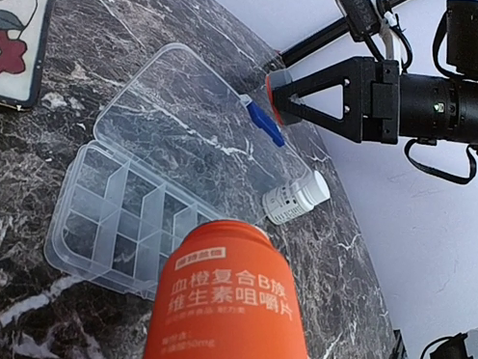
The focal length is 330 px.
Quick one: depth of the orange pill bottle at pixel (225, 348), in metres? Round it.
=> 0.08 m
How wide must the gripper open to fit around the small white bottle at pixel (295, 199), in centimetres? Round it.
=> 3 cm
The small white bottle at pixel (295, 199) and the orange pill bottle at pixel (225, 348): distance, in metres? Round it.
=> 0.23 m
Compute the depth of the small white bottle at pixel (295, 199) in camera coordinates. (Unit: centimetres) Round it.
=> 29 cm
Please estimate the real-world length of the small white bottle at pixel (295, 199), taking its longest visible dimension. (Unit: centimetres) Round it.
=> 6 cm
